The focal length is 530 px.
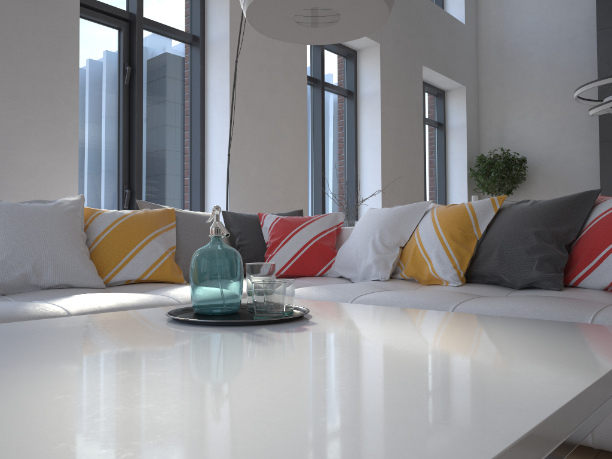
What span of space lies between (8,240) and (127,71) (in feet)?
8.06

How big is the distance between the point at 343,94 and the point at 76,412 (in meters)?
6.21

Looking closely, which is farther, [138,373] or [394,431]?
[138,373]

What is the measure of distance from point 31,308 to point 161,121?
317 centimetres

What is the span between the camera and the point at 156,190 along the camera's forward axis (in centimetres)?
450

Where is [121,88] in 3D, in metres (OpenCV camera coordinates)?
(-1.48, -1.13, 4.25)

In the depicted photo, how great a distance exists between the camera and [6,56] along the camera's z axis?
127 inches

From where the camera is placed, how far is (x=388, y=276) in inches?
99.4

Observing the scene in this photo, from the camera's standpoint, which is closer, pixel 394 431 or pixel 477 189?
pixel 394 431

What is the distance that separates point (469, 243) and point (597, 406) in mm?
1784

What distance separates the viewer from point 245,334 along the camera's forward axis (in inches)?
38.7

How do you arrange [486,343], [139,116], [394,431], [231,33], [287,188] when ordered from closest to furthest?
[394,431], [486,343], [139,116], [231,33], [287,188]

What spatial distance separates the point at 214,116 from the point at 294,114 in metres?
0.85

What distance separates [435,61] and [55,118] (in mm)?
5394

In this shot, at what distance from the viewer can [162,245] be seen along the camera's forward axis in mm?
2550

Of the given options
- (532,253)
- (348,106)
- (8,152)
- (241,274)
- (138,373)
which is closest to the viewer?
(138,373)

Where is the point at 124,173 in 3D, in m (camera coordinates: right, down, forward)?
(-1.45, -0.45, 4.23)

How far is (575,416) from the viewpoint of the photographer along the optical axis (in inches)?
22.2

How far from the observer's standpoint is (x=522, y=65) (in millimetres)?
7870

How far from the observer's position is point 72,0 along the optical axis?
139 inches

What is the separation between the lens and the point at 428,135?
26.4 ft

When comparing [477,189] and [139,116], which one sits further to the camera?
[477,189]

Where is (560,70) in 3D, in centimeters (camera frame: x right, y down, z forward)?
(361, -226, 752)
